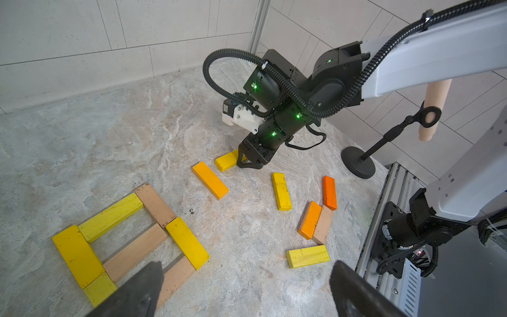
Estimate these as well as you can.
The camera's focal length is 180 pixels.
The gap from the gripper tips to the yellow bar at (80, 258) is around thirty centimetres.
For the fingers to line up with the yellow block at (104, 221), the hand should shift twenty-three centimetres left.
The gap between the jaw tips and the orange block at (312, 213) is about thirty-six centimetres.
